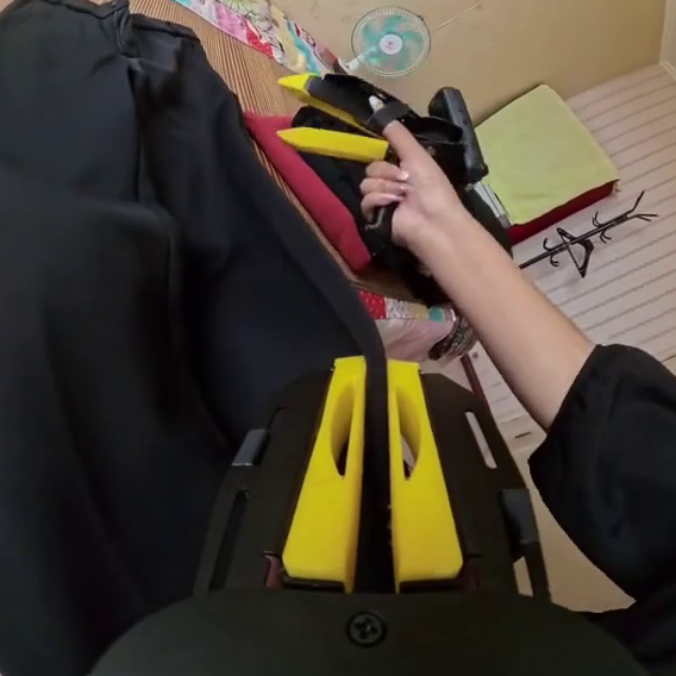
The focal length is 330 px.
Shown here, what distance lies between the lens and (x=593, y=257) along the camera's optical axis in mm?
2252

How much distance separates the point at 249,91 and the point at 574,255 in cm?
267.1

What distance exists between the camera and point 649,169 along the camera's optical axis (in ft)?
6.190

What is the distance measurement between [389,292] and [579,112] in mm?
3179

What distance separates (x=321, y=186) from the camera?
0.653 meters

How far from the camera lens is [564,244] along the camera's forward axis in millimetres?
2264

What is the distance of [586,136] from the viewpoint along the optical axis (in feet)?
6.437

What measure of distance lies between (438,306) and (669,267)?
256.2 cm

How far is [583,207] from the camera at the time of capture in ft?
7.310

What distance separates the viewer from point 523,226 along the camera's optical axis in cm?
238.3

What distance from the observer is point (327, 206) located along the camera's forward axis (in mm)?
658

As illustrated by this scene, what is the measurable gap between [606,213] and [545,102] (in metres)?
1.088

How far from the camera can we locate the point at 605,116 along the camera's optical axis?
2.055 meters

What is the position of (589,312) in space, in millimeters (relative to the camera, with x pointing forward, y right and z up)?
(2281, 2074, 258)

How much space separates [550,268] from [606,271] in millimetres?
496

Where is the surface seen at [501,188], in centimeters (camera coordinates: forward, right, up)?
(237.9, 128.9, 124.9)

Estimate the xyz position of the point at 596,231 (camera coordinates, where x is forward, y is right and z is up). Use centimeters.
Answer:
(213.9, 206.4, 92.9)
